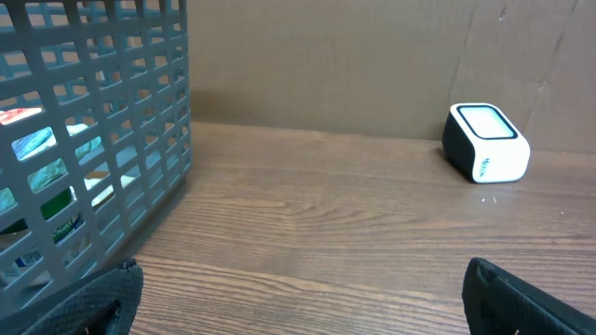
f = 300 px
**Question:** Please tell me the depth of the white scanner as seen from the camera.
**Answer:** approx. 17.3 in

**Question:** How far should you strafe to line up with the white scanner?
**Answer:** right: 10.8 in

